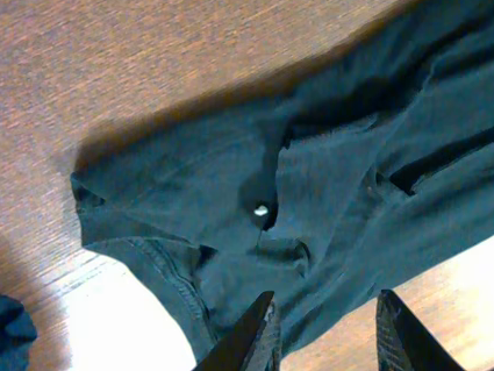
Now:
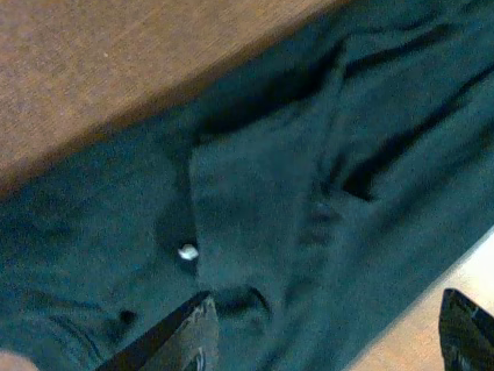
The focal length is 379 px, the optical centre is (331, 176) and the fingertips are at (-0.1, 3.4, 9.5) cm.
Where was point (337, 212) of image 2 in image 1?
[382, 197]
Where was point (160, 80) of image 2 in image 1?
[274, 62]
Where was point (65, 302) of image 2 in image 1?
[162, 234]
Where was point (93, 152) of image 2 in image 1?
[204, 125]
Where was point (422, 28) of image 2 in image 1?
[491, 41]
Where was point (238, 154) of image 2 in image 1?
[320, 146]
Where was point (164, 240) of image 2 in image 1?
[245, 199]
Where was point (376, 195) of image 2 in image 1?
[415, 191]
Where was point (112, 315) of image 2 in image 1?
[193, 245]
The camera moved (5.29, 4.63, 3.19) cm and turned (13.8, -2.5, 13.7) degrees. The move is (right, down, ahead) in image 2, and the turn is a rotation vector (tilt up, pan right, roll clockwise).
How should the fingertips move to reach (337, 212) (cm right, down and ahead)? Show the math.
Same point in image 1: (382, 197)
Lens distortion: small
Corrected for the turn = (382, 197) rotated by (-13.8, 2.5, -13.7) degrees = (416, 276)
Disparity in x = 416 − 337 = 79 px
Pixels from centre = 416 − 331 = 85 px
Depth = (focal length × move right − pixels from centre × move ahead) ÷ disparity = (379 × 5.29 − 85 × 3.19) ÷ 79 = (2004.91 − 271.15) ÷ 79 = 1733.76 ÷ 79 = 21.9 cm
Right of the camera = (x − centre x) × depth ÷ focal length = (337 − 331) × 21.9 ÷ 379 = 0.3 cm
Down from the camera = (y − centre y) × depth ÷ focal length = (212 − 176) × 21.9 ÷ 379 = 2.1 cm
From the fingertips = (right, down, depth) − fingertips = (0.3, 2.1, 21.9) − (-0.1, 3.4, 9.5) = (0.4, -1.3, 12.4) cm
Would closing now pinch that exact spot? no
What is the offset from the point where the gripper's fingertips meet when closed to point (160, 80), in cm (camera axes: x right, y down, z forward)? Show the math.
Same point in image 1: (274, 62)
Lens distortion: small
Corrected for the turn = (274, 62) rotated by (-13.8, 2.5, -13.7) degrees = (279, 170)
Disparity in x = 279 − 160 = 119 px
Pixels from centre = 279 − 331 = -52 px
Depth = (focal length × move right − pixels from centre × move ahead) ÷ disparity = (379 × 5.29 − (-52) × 3.19) ÷ 119 = (2004.91 − (-165.88)) ÷ 119 = 2170.79 ÷ 119 = 18.2 cm
Right of the camera = (x − centre x) × depth ÷ focal length = (160 − 331) × 18.2 ÷ 379 = -8.2 cm
Down from the camera = (y − centre y) × depth ÷ focal length = (80 − 176) × 18.2 ÷ 379 = -4.6 cm
From the fingertips = (right, down, depth) − fingertips = (-8.2, -4.6, 18.2) − (-0.1, 3.4, 9.5) = (-8.1, -8.0, 8.7) cm
Would closing now pinch that exact spot? no
